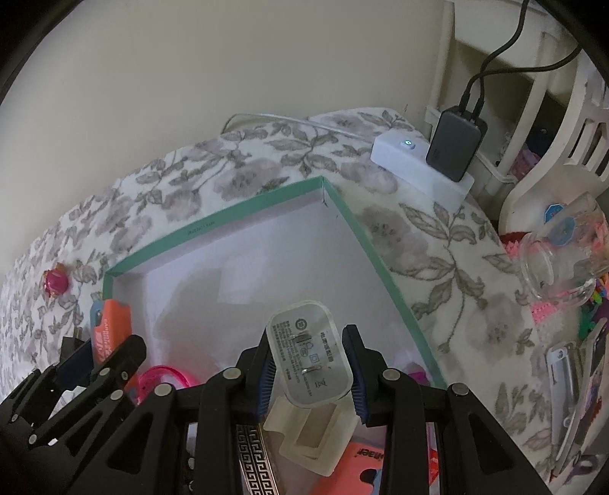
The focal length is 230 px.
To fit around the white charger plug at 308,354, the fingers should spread 2.7 cm.
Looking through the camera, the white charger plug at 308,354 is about 8.6 cm away.
